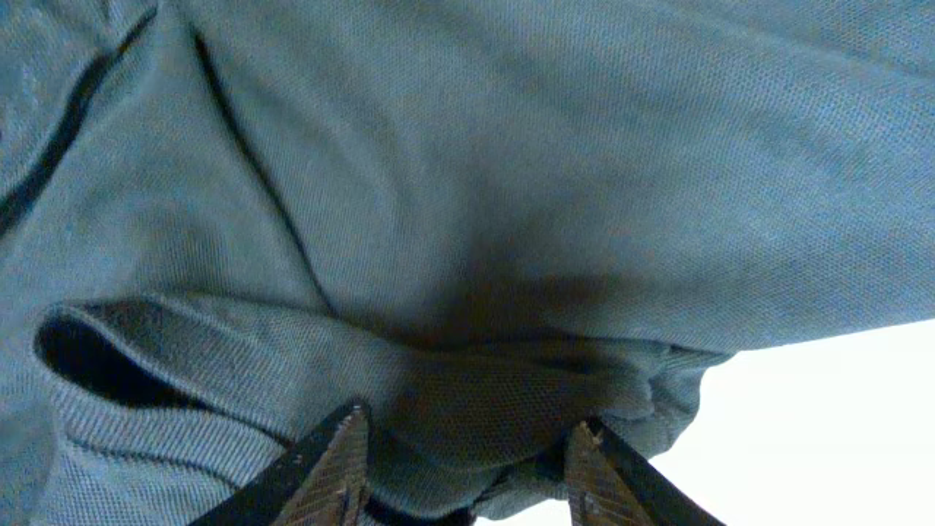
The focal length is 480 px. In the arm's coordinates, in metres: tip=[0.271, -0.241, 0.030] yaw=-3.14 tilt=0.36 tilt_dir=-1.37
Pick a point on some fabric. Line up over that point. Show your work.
Fabric: pixel (462, 211)
Where the gripper would land: (468, 417)
Offset right in the picture ≈ -0.003 m
Offset up in the picture ≈ 0.045 m
Picture right, in the arm's axes = (cos(yaw), sin(yaw)) = (cos(-3.14), sin(-3.14)) = (-1.000, -0.002)
Picture up, in the arm's axes = (-sin(yaw), cos(yaw)) = (0.002, -1.000)
Move = offset right × picture right + offset up × picture up = -0.003 × (-1.000, -0.002) + 0.045 × (0.002, -1.000) = (0.003, -0.045) m
Target = tip + move = (0.271, -0.241) + (0.003, -0.045) = (0.274, -0.286) m
Length of the move = √(0.003² + (-0.045)²) = 0.045 m
Lined up before moving (within 0.02 m)? 0.045 ≥ 0.02, so no
